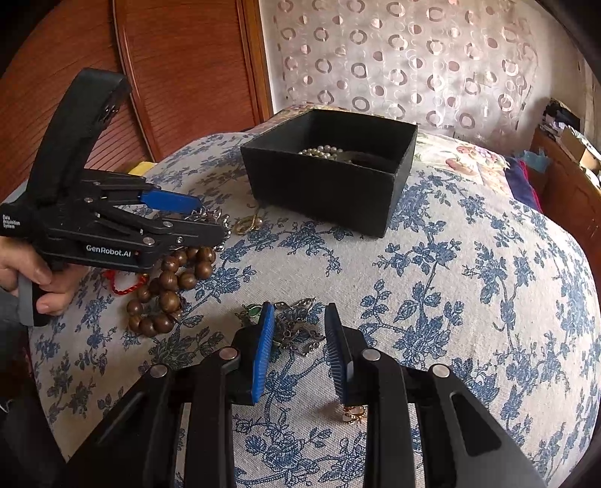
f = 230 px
farther object (pixel [290, 363] | pixel [125, 148]) = pixel [125, 148]
camera range to pixel [177, 229] (cm) = 13.4
pixel [266, 56] or pixel [405, 184] farther away = pixel [266, 56]
depth to pixel [216, 312] (cm) = 14.0
camera range to pixel [352, 400] (cm) = 6.4
range pixel [405, 184] to pixel [266, 56] (cm) = 228.8
Euclidean distance pixel [352, 400] to pixel [177, 229] (cm) = 13.5
